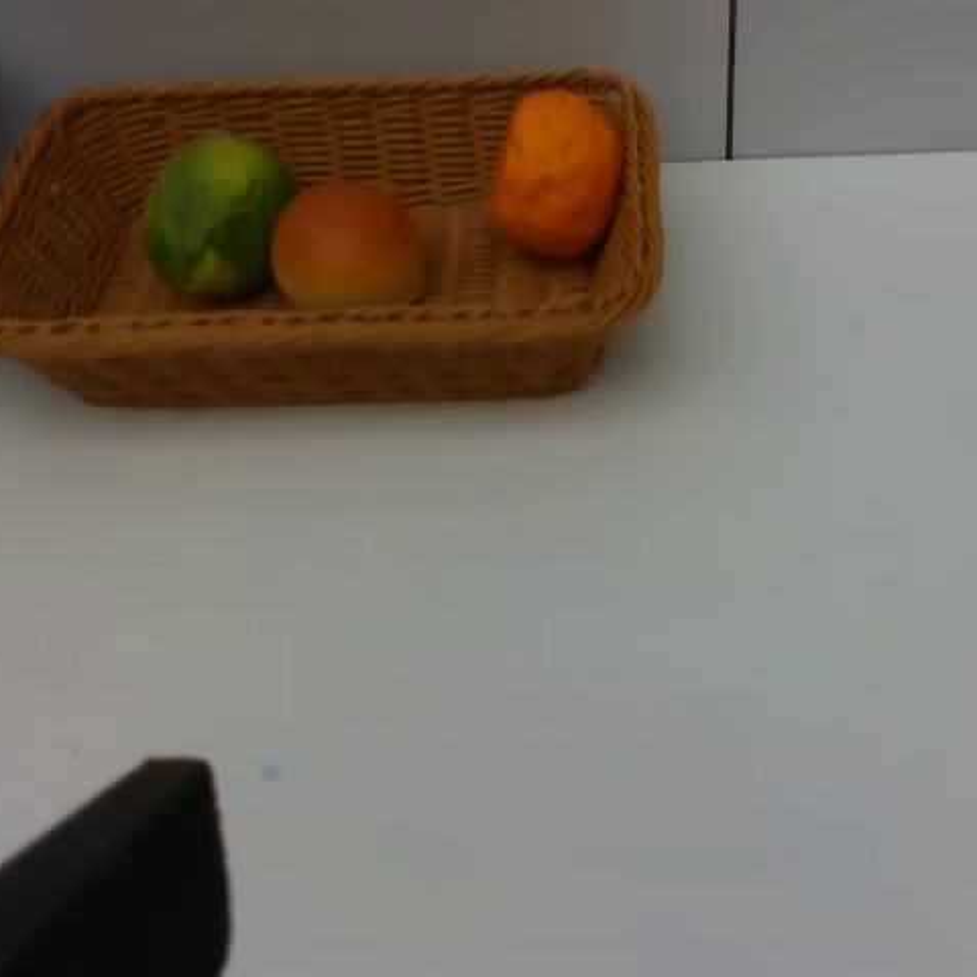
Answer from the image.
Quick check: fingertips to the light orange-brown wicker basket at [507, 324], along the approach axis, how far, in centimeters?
Around 37.1 centimeters
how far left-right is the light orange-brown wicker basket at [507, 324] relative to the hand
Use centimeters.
Left 5.3 centimeters
